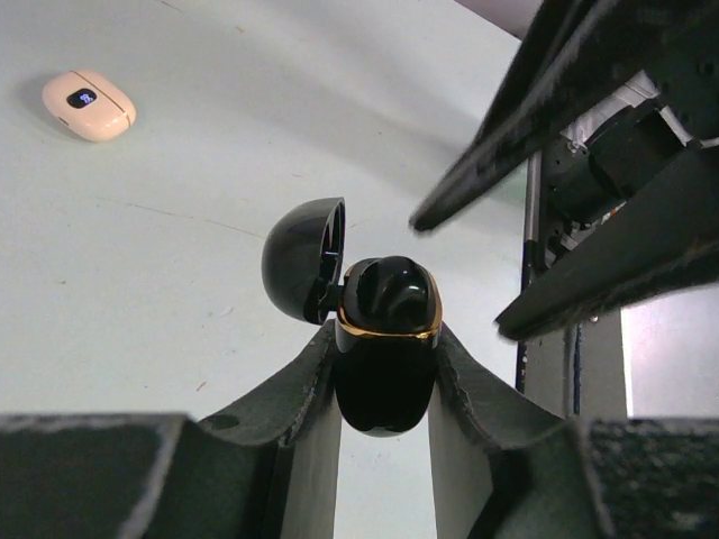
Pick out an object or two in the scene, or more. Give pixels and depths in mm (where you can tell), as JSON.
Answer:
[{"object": "small dark window", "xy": [83, 100]}, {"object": "glossy black charging case", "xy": [388, 359], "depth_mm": 98}]

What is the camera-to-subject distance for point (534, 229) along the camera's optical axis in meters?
0.493

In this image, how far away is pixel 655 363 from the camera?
47.8cm

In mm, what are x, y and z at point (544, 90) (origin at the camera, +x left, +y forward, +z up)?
(-36, 92, 35)

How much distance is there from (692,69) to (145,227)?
331mm

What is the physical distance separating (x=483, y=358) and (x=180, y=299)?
24.4 centimetres

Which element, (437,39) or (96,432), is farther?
(437,39)

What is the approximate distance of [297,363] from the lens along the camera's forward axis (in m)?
0.111

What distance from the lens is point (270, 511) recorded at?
0.060m

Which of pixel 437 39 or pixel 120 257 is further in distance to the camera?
pixel 437 39

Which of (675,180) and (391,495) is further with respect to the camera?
(391,495)

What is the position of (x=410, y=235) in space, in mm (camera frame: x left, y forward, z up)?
(-47, 433, 31)

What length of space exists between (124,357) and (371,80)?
0.349 metres

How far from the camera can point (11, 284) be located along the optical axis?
305mm

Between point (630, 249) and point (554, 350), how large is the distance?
366 millimetres

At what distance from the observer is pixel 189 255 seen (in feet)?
1.154

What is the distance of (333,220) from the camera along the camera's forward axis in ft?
0.358

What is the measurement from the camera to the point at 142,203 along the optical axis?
35.5cm
